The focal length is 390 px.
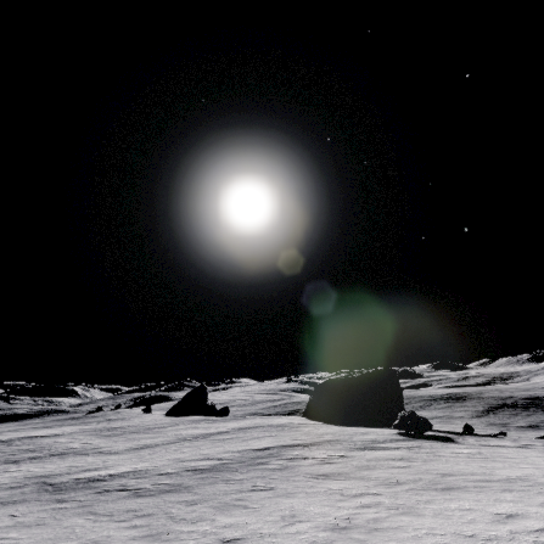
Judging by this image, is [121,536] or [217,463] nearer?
[121,536]

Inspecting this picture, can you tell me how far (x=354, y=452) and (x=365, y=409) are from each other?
25809 mm

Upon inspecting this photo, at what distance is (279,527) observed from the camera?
336 inches

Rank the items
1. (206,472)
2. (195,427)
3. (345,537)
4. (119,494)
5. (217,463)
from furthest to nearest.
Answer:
(195,427), (217,463), (206,472), (119,494), (345,537)

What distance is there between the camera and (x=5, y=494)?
665 inches

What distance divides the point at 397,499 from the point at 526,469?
6152 mm

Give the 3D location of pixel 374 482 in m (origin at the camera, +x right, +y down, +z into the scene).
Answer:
(3.33, 6.84, 12.09)

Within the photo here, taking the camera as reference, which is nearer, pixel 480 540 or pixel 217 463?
pixel 480 540

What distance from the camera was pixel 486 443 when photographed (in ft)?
63.7

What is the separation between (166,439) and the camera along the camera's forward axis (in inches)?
1304

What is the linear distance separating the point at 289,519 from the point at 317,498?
1920mm

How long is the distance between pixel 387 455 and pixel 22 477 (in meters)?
19.0

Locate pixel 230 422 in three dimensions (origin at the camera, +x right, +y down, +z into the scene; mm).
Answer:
(-4333, 17045, 43291)

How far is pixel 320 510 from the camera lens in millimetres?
9556

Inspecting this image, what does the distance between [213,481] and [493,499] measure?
31.8 ft

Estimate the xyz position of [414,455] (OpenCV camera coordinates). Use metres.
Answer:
(6.32, 8.20, 16.46)

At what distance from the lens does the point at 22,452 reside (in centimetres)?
3516

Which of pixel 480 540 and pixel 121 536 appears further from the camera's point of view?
pixel 121 536

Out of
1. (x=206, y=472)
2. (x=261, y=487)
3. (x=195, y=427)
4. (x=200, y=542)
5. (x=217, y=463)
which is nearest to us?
(x=200, y=542)

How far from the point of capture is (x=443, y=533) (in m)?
7.01

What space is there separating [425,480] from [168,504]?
797 centimetres

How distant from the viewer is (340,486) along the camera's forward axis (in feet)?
39.2

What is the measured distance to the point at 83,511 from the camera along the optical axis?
12.1 m
